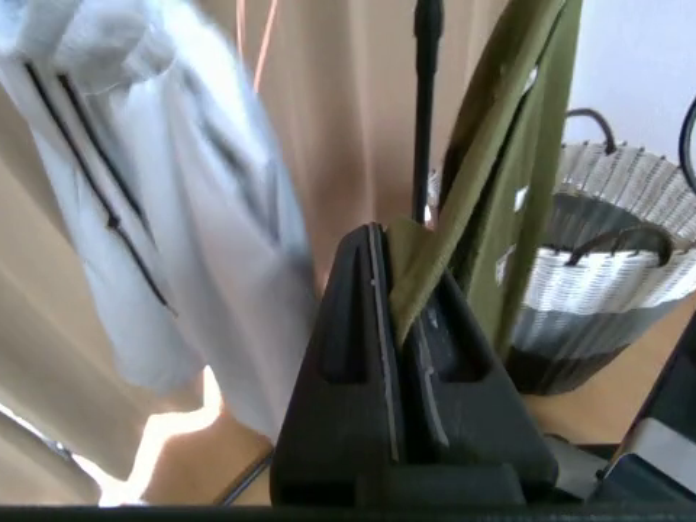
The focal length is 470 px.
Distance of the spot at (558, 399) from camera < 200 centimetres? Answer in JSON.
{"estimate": true}
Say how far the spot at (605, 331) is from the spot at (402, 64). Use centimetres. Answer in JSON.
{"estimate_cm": 59.0}
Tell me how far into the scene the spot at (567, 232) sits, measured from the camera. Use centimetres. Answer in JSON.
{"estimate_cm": 91.9}
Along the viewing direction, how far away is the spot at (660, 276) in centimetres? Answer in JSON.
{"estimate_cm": 70.2}
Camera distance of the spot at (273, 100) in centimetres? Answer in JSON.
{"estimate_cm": 70.2}
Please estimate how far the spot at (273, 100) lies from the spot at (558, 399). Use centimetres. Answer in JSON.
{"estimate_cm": 84.3}
